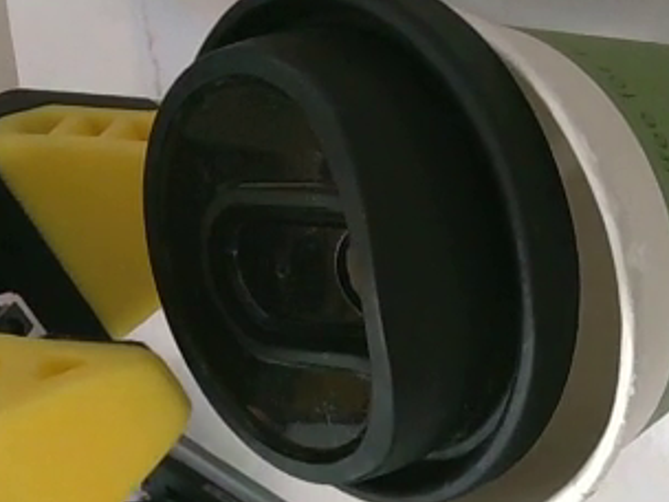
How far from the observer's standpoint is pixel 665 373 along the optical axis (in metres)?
0.122

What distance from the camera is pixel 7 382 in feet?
0.405

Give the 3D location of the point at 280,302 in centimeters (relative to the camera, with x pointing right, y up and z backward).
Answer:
(-0.9, -0.9, -14.3)

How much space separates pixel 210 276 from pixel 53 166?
0.198 feet

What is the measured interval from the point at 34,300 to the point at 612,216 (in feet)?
0.485

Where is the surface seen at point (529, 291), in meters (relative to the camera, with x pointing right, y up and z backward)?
(0.025, -0.005, -0.108)

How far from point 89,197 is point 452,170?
0.104m

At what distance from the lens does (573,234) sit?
0.364 ft

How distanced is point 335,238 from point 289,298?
1.4 centimetres

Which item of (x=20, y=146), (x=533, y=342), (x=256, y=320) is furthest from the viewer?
(x=20, y=146)

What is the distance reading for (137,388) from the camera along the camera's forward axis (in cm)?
12.7

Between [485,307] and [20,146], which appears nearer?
[485,307]

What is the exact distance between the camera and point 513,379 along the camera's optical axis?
113 mm

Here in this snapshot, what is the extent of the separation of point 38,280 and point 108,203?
0.102 feet

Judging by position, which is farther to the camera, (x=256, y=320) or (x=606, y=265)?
(x=256, y=320)

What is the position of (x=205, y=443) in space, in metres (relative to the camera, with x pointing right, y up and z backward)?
(-0.070, -0.106, -0.480)

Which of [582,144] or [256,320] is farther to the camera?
[256,320]

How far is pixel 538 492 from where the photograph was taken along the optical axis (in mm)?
124

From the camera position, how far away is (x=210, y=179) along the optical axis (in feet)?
0.469

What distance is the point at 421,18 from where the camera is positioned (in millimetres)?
114

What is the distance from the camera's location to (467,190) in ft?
0.361

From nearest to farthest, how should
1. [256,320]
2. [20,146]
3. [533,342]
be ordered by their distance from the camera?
1. [533,342]
2. [256,320]
3. [20,146]

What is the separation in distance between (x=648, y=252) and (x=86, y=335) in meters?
0.144
